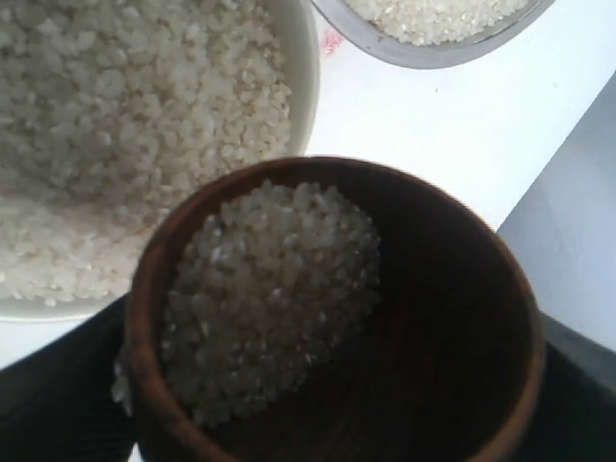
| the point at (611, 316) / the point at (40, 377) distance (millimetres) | 614 |
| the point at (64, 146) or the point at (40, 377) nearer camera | point at (40, 377) |
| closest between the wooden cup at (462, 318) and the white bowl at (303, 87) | wooden cup |
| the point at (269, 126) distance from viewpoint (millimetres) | 155 |
